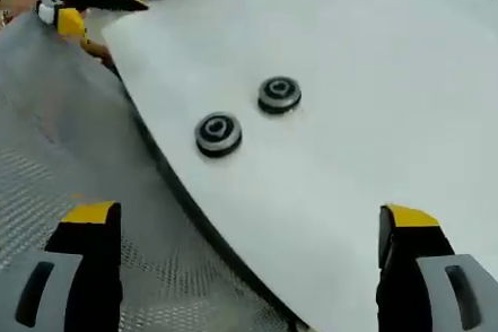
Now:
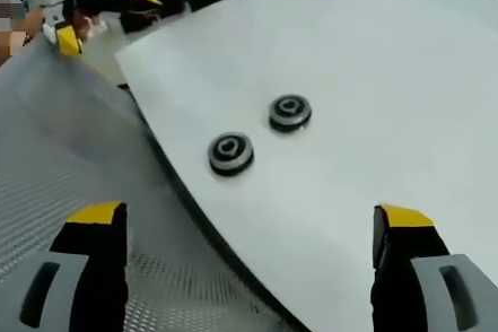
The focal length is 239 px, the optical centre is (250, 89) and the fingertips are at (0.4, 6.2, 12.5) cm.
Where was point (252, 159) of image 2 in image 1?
[240, 140]
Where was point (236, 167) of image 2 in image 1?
[224, 149]
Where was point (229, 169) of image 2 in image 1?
[217, 151]
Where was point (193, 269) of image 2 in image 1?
[179, 255]
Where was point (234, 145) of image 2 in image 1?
[222, 125]
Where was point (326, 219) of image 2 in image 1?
[319, 209]
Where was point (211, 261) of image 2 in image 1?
[197, 245]
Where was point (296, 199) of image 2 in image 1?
[286, 185]
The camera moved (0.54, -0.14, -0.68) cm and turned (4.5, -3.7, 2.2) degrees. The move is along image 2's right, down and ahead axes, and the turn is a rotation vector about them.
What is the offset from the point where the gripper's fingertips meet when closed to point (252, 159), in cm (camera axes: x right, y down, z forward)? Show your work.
Same point in image 1: (240, 140)
Lens distortion: small
Without the rotation = (240, 140) rotated by (-4.5, 3.7, -2.2) degrees = (258, 160)
Parallax in x = 258 − 252 = 6 px, too small to triangulate
Depth ≈ 21.1 cm
Right of the camera = (x − centre x) × depth / focal length = (252 − 250) × 21.1 / 239 = 0.2 cm
Down from the camera = (y − centre y) × depth / focal length = (159 − 89) × 21.1 / 239 = 6.2 cm
From the fingertips = (right, down, depth) − fingertips = (0.2, 6.2, 21.1) − (0.4, 6.2, 12.5) = (-0.2, 0.0, 8.6) cm
Between the fingers? no
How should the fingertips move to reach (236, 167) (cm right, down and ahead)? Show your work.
Same point in image 1: (224, 149)
Lens distortion: small
Without the rotation = (224, 149) rotated by (-4.5, 3.7, -2.2) degrees = (242, 170)
Parallax in x = 242 − 236 = 6 px, too small to triangulate
Depth ≈ 19.9 cm
Right of the camera ≈ -1.2 cm
Down from the camera ≈ 6.8 cm
From the fingertips = (right, down, depth) − fingertips = (-1.2, 6.8, 19.9) − (0.4, 6.2, 12.5) = (-1.6, 0.6, 7.4) cm
Between the fingers? no
